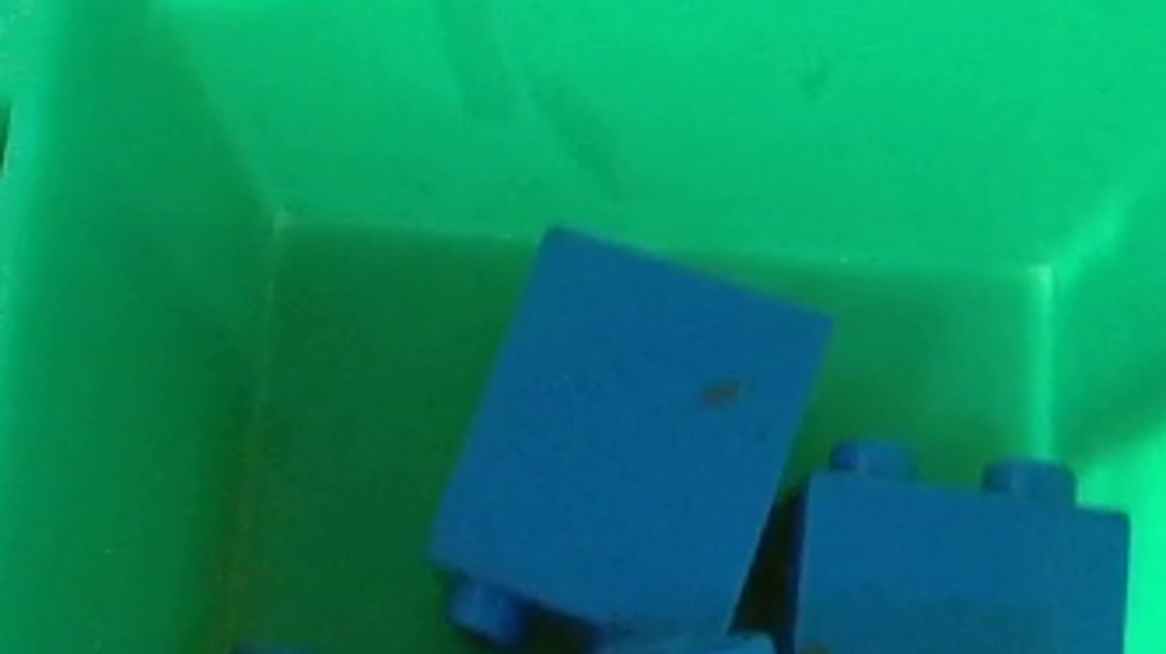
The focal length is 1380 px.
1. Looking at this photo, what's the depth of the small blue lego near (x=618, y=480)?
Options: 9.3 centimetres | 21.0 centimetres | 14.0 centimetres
14.0 centimetres
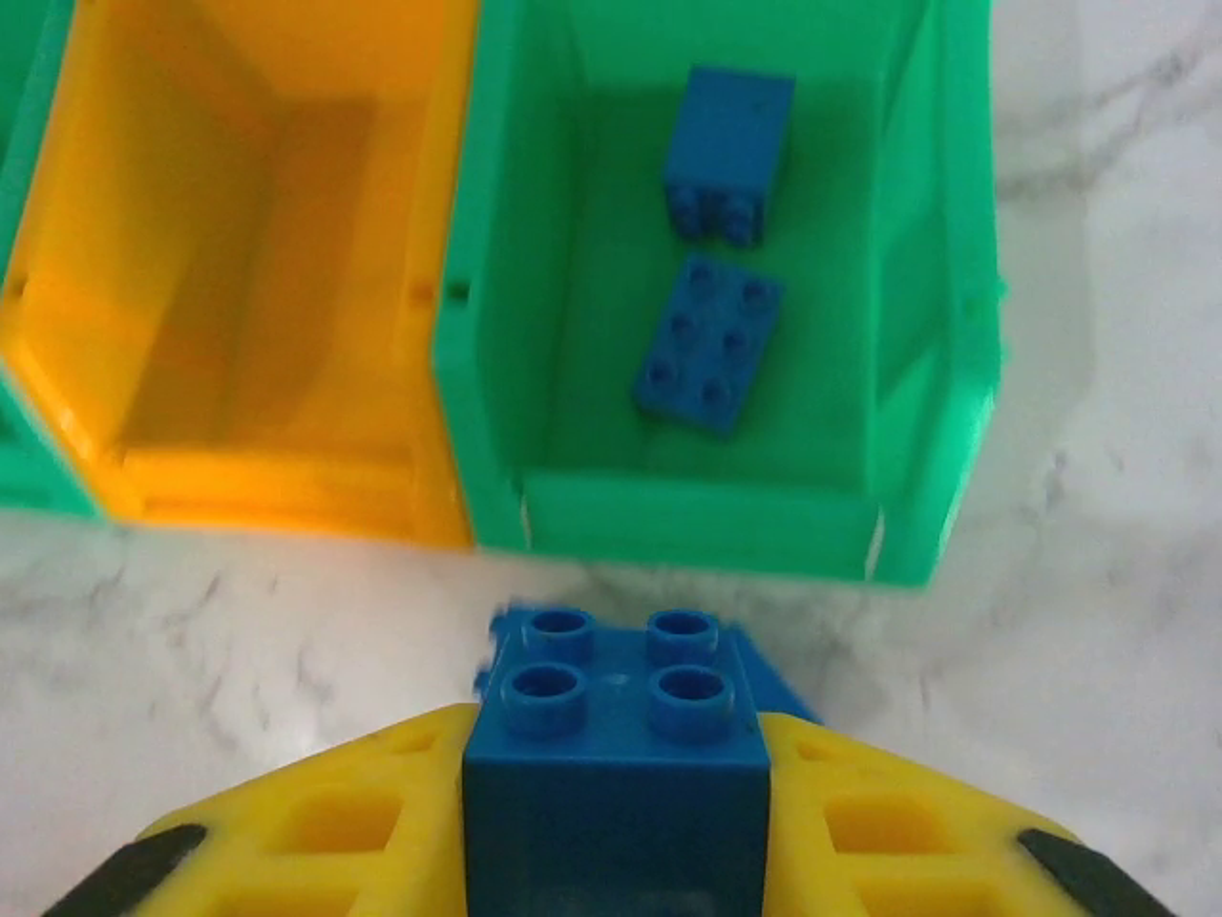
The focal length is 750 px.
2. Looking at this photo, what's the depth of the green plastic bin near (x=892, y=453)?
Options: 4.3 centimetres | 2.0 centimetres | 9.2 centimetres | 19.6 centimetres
19.6 centimetres
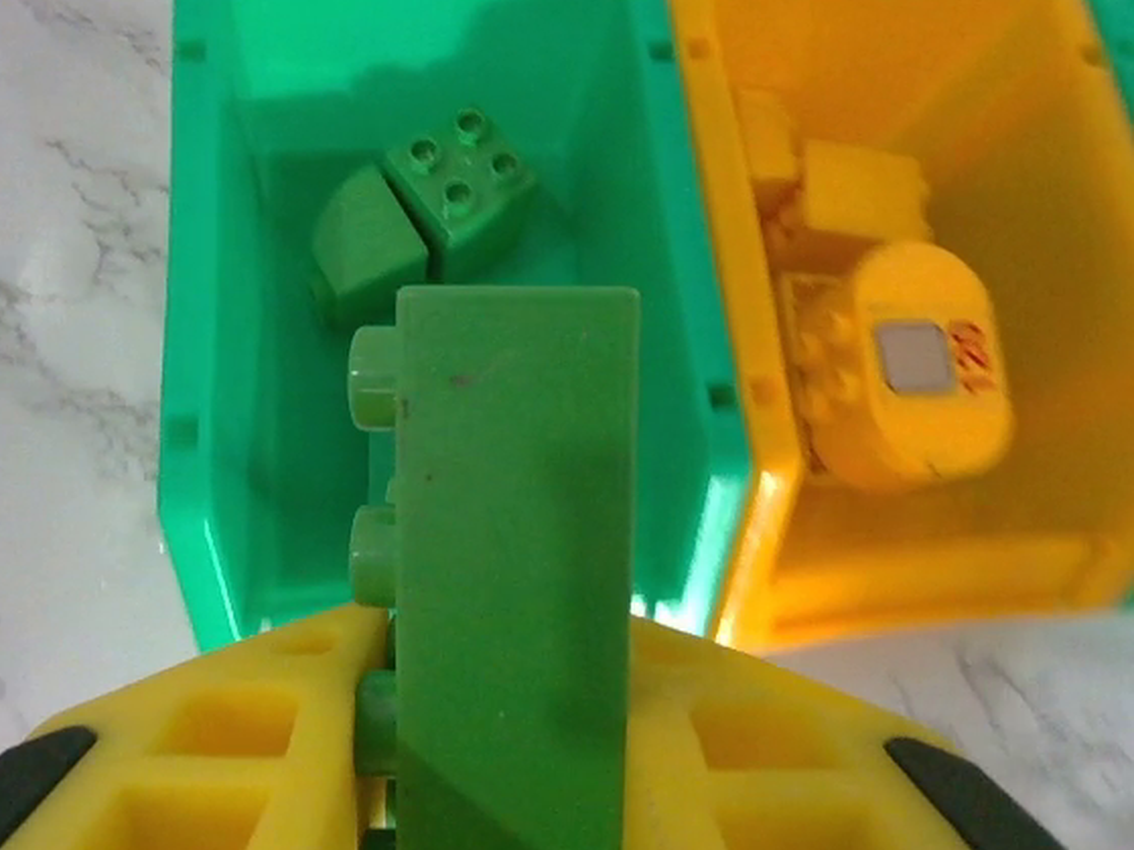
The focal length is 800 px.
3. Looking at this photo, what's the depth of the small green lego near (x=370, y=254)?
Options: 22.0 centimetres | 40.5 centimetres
22.0 centimetres
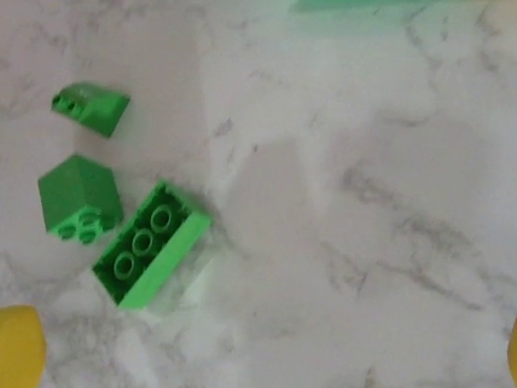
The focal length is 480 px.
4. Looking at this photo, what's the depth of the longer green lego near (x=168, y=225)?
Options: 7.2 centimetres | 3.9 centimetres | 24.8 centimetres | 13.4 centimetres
24.8 centimetres
